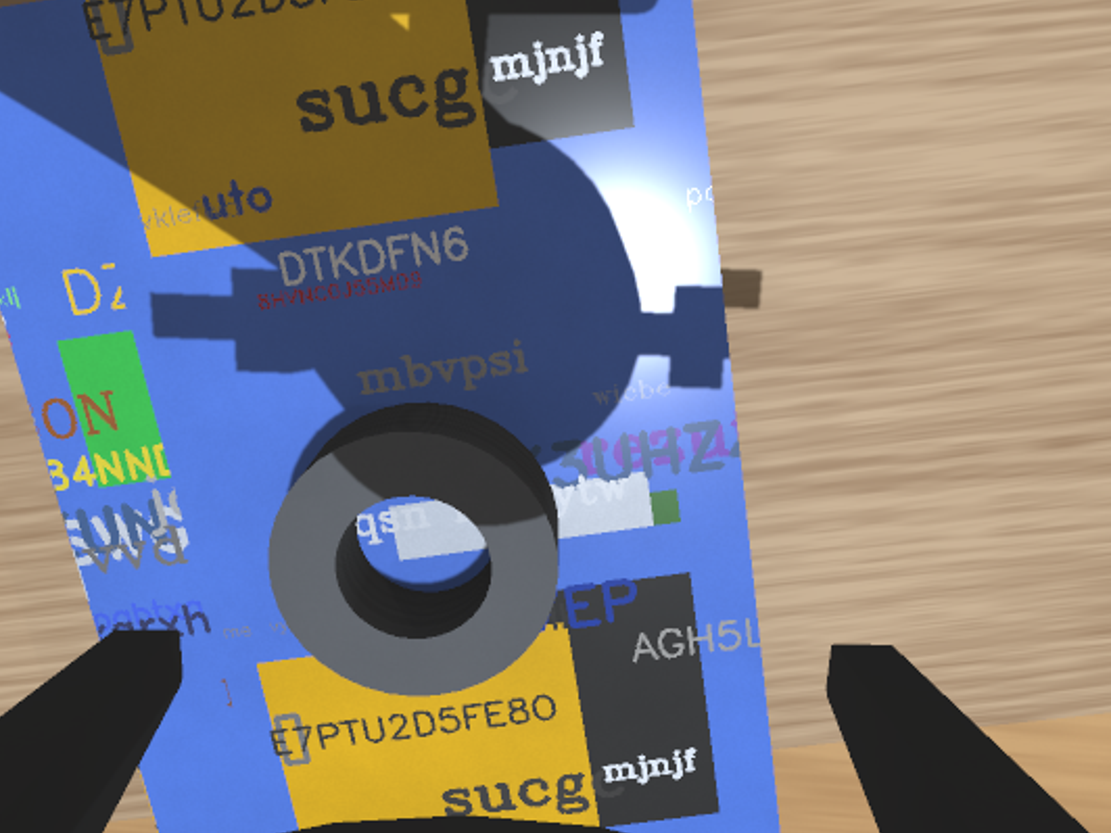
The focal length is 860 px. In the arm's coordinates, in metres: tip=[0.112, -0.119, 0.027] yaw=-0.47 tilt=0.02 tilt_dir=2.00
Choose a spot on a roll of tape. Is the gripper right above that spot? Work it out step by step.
Roll of tape: pixel (389, 614)
Spot straight below the gripper: (532, 416)
Error right in the image ≈ -0.029 m
Error up in the image ≈ -0.042 m
Image right, in the arm's axes = (cos(yaw), sin(yaw)) = (cos(-0.47), sin(-0.47)) = (0.892, -0.453)
Image up, in the arm's axes = (-sin(yaw), cos(yaw)) = (0.453, 0.892)
Move = error right × image right + error up × image up = -0.029 × (0.892, -0.453) + (-0.042) × (0.453, 0.892) = (-0.045, -0.024) m
Goal = tip + move = (0.112, -0.119) + (-0.045, -0.024) = (0.067, -0.143) m
Length of the move = √((-0.045)² + (-0.024)²) = 0.051 m
Lined up (within 0.02 m)? 0.051 ≥ 0.02, so no
